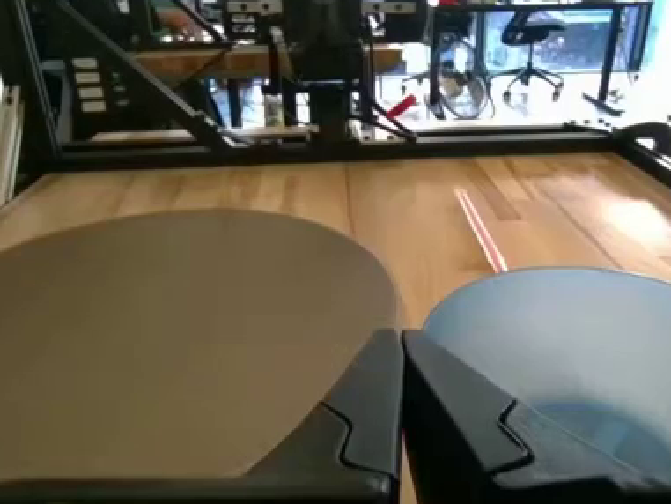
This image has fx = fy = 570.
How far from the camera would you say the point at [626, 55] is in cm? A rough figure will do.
452
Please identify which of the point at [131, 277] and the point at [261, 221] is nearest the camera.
point at [131, 277]
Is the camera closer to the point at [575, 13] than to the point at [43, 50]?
No.
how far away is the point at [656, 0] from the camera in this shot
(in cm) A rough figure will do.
431
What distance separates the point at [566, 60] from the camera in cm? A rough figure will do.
453
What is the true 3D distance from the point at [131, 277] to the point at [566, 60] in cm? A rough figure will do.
479
